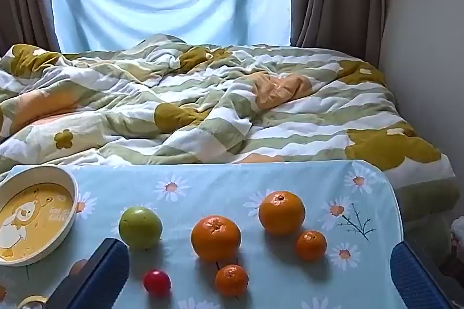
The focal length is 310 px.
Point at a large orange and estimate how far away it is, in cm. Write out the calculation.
Pixel: (280, 210)
Endpoints: (258, 212), (305, 212)
Apparent size = 305 − 258 = 47 px
Actual size ≈ 5.8 cm
Depth = focal length × actual size / apparent size = 310 × 5.8 / 47 = 38.3 cm
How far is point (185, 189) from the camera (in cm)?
45.8
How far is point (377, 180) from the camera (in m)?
0.455
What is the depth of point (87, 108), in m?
0.948
